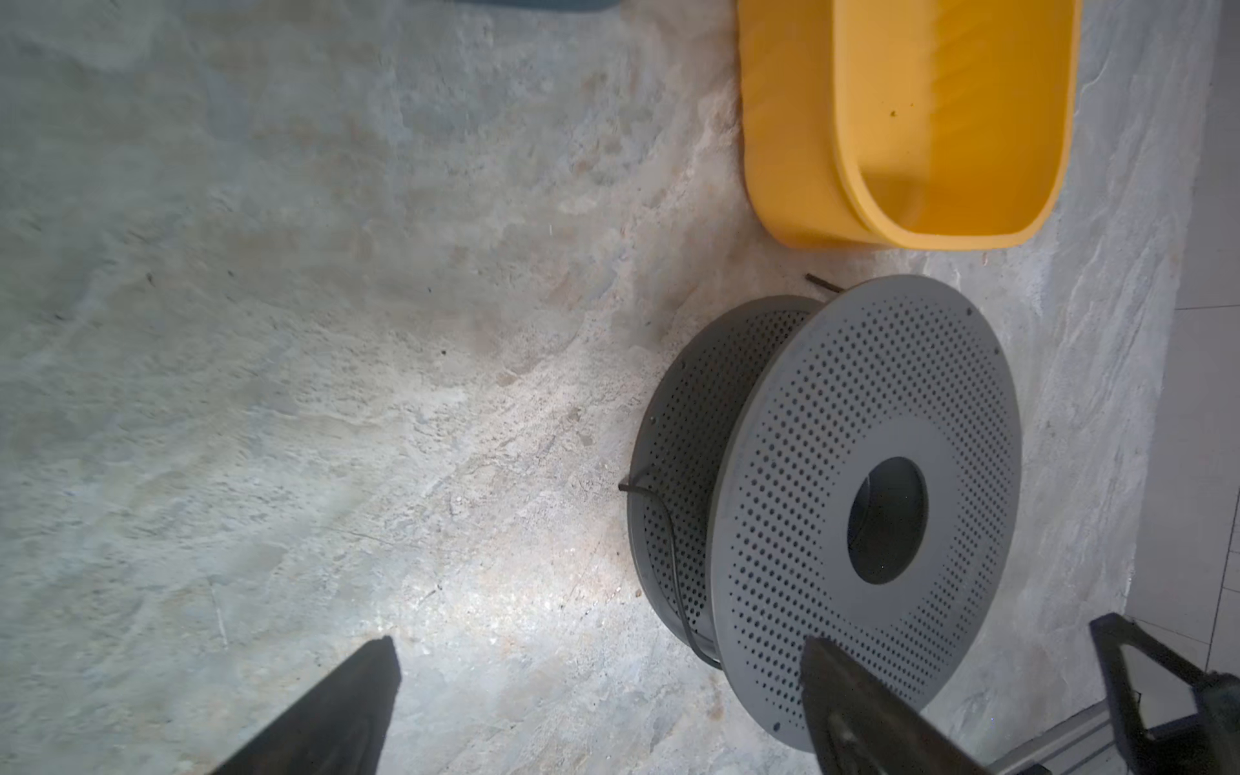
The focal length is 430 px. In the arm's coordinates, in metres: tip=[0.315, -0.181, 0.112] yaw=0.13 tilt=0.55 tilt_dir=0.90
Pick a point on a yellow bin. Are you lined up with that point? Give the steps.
Yellow bin: pixel (906, 103)
Going straight down, the gripper lands at: (497, 516)
Error right in the image ≈ 0.242 m
Error up in the image ≈ 0.205 m
Image right, in the arm's axes = (cos(yaw), sin(yaw)) = (cos(0.13), sin(0.13)) = (0.992, 0.130)
Image up, in the arm's axes = (-sin(yaw), cos(yaw)) = (-0.130, 0.992)
Move = error right · image right + error up · image up = 0.242 · (0.992, 0.130) + 0.205 · (-0.130, 0.992) = (0.213, 0.235) m
Goal = tip + move = (0.315, -0.181) + (0.213, 0.235) = (0.528, 0.054) m
Length of the move = √(0.213² + 0.235²) = 0.317 m
Lined up (within 0.02 m)? 0.317 ≥ 0.02, so no
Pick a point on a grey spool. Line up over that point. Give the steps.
Grey spool: pixel (876, 431)
Going straight down, the gripper lands at: (497, 516)
Error right in the image ≈ 0.149 m
Error up in the image ≈ 0.034 m
Image right, in the arm's axes = (cos(yaw), sin(yaw)) = (cos(0.13), sin(0.13)) = (0.992, 0.130)
Image up, in the arm's axes = (-sin(yaw), cos(yaw)) = (-0.130, 0.992)
Move = error right · image right + error up · image up = 0.149 · (0.992, 0.130) + 0.034 · (-0.130, 0.992) = (0.143, 0.053) m
Goal = tip + move = (0.315, -0.181) + (0.143, 0.053) = (0.458, -0.128) m
Length of the move = √(0.143² + 0.053²) = 0.153 m
Already lined up (within 0.02 m)? 0.153 ≥ 0.02, so no
